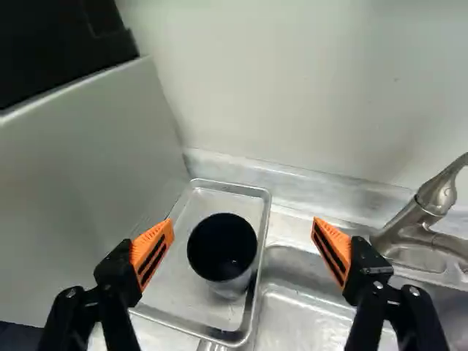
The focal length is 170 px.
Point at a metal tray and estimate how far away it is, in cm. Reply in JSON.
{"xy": [178, 300], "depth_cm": 31.8}
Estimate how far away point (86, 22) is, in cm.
19.0
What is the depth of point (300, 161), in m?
0.42
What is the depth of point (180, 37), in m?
0.31
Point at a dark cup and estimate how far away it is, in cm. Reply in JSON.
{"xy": [223, 240], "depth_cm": 28.5}
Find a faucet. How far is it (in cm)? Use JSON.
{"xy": [406, 232], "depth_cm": 29.2}
